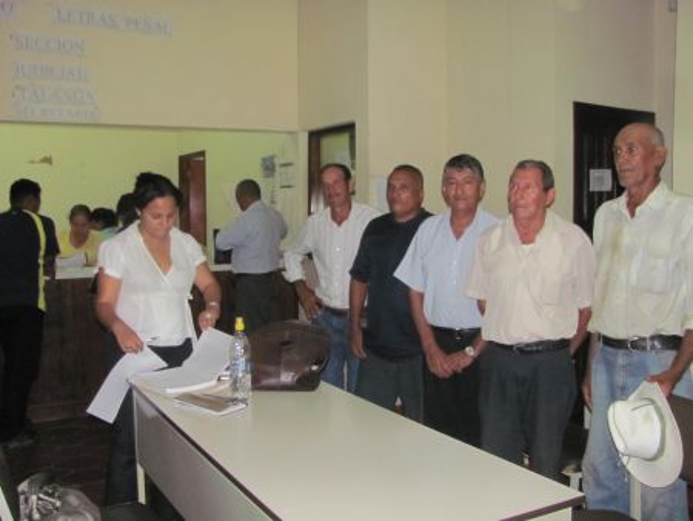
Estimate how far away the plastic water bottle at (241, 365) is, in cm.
233.6
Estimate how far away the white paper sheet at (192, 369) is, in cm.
254.9
